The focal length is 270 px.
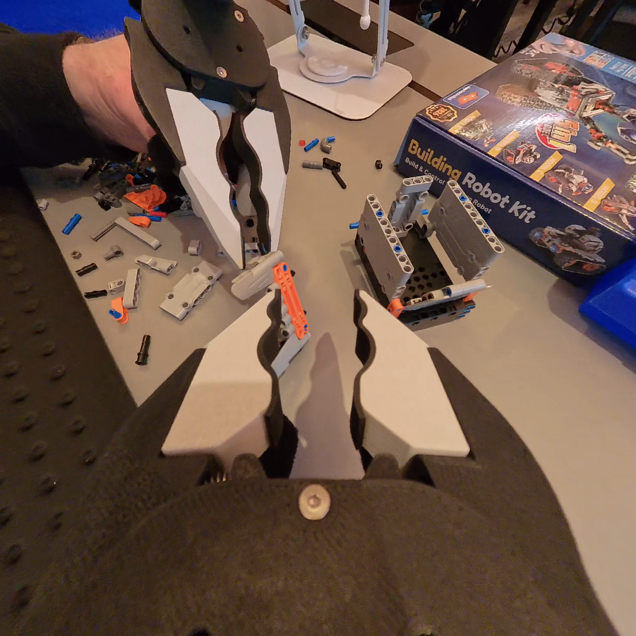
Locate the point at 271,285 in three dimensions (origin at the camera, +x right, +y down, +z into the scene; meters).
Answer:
(-0.032, -0.022, 0.181)

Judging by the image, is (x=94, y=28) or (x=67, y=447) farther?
(x=94, y=28)

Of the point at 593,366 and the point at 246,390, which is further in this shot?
the point at 593,366

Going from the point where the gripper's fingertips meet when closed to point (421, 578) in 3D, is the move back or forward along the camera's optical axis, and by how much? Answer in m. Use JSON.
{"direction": "back", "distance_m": 0.112}

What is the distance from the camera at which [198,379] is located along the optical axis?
0.261ft

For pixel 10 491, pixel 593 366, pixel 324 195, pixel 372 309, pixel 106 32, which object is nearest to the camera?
pixel 372 309

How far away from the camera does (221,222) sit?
0.540 feet

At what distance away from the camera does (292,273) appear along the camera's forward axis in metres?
0.234

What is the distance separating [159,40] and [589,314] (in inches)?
14.29

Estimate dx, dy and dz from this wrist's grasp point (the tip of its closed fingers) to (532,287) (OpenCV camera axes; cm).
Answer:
(20.2, -1.4, 10.0)

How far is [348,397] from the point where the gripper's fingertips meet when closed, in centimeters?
9.3

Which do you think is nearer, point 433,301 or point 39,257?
point 433,301

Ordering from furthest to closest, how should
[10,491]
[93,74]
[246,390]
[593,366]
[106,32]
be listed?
[106,32]
[593,366]
[93,74]
[10,491]
[246,390]

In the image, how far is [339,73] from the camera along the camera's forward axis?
1.289 ft

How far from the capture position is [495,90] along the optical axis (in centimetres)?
28.6

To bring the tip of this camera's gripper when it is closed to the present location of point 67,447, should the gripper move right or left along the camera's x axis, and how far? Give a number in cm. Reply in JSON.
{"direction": "left", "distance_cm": 15.5}

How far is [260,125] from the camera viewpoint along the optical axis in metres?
0.177

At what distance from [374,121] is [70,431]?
1.483 ft

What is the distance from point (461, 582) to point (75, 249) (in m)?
0.346

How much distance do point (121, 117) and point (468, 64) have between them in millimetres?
539

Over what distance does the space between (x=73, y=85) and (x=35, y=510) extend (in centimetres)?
28.0

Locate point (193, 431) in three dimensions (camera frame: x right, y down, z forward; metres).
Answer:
(-0.030, 0.028, 0.065)

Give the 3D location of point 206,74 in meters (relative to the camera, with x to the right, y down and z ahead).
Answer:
(-0.064, -0.141, 0.154)

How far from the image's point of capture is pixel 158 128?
5.71 inches

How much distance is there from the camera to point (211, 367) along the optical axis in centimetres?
8.4

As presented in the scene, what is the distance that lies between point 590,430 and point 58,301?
419mm

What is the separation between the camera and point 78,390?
0.180 meters
